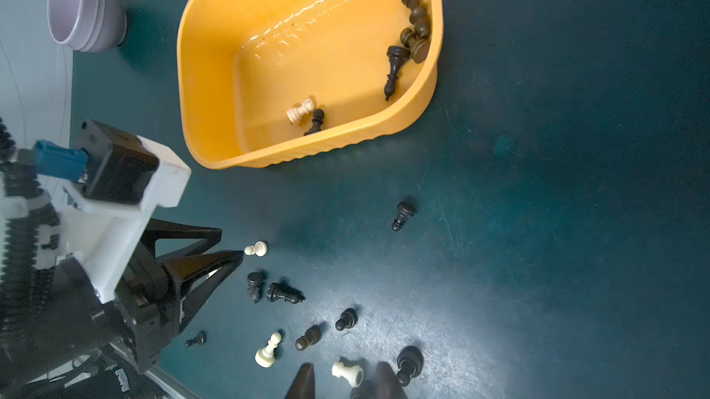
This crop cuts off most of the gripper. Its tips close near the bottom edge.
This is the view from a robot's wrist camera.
Does the dark pawn at (411, 358) lie on the left-hand or right-hand side of the gripper?
=> right
Lateral offset, tool tip to the black pawn at (312, 336), in mm? No need to be exact. Use signs: + is right.
=> -26
How far forward of the tool tip is the black pawn at (312, 336), along the tool axis, in mm? No need to be exact.
=> 134
